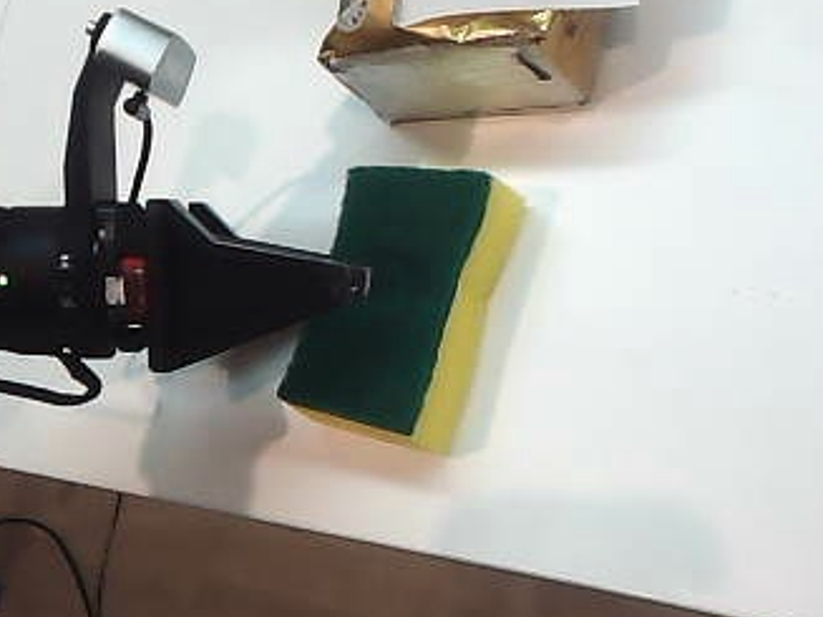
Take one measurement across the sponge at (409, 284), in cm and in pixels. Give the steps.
Actual size ≈ 10.3 cm
Opposite edges: (364, 430), (446, 170)
Size in the image = √((446 − 364)² + (430 − 170)²) = 273 px
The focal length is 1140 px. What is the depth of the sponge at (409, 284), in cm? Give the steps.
Depth = focal length × actual size ÷ size in the image = 1140 × 10.3 ÷ 273 = 43.0 cm
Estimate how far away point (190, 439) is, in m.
0.53
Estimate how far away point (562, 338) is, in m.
0.41
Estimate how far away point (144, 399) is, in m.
0.56
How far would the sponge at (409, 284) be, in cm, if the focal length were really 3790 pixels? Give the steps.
Depth = focal length × actual size ÷ size in the image = 3790 × 10.3 ÷ 273 = 143.0 cm
